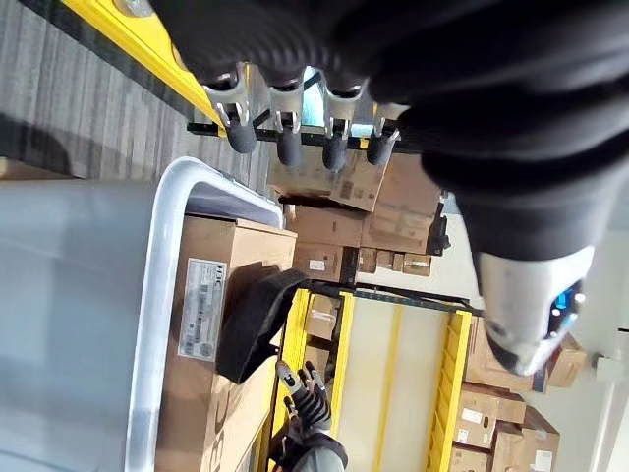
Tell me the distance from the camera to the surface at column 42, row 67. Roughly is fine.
57 centimetres
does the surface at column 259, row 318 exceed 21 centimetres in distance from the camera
yes
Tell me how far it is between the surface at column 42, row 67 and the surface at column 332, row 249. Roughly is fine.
146 centimetres
